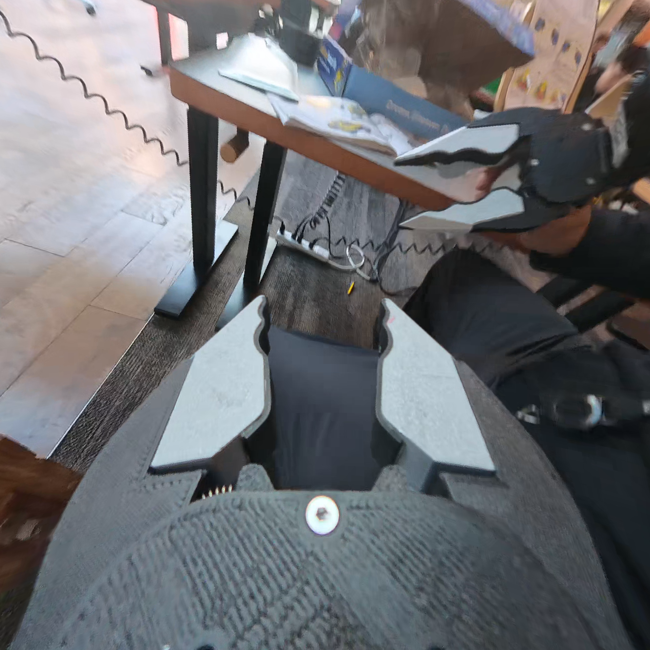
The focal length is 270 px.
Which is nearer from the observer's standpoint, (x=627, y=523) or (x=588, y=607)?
(x=588, y=607)

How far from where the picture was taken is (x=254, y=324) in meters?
0.108

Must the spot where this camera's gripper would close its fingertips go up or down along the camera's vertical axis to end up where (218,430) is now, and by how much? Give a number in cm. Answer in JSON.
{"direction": "down", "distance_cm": 4.2}

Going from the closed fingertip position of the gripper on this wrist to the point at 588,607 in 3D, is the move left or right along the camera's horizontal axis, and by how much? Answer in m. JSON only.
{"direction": "right", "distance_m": 0.042}

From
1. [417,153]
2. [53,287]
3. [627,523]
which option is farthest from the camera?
[53,287]

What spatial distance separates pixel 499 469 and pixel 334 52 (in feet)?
2.229

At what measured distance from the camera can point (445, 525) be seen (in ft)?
0.159

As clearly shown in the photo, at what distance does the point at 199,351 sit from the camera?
0.308ft

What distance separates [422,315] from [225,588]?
46.4 cm

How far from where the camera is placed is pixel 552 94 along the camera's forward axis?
779 mm

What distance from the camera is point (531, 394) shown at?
0.263 metres

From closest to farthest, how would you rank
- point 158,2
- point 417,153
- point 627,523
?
point 627,523 < point 417,153 < point 158,2

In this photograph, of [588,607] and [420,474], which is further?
[420,474]

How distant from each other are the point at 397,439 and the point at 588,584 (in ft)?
0.121

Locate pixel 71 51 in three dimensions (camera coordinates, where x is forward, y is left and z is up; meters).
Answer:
(1.745, 1.624, 1.747)

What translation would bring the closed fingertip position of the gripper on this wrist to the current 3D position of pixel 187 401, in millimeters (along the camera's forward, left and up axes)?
(-76, 38, -36)

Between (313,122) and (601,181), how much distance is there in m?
0.329

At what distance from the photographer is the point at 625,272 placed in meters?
0.294

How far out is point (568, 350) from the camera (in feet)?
1.037

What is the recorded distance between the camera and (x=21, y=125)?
3.871 feet

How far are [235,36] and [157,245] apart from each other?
74.3 cm

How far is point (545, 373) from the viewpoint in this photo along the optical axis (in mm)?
270

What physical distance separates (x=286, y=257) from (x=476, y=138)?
42.17 inches

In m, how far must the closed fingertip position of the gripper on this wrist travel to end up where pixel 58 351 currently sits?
0.904

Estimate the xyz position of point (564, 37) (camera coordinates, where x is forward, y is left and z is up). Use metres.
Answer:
(0.718, -0.630, 0.756)

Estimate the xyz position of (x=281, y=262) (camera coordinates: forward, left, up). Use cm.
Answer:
(122.1, 19.3, 27.8)

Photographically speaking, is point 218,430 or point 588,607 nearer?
point 588,607
